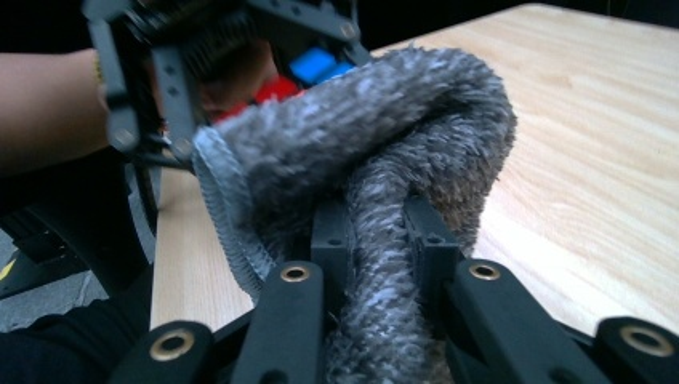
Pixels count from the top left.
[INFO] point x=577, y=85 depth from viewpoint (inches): 13.7
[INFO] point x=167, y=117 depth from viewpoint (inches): 4.9
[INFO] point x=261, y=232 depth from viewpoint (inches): 3.3
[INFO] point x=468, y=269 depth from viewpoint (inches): 2.7
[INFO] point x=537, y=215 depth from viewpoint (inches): 9.2
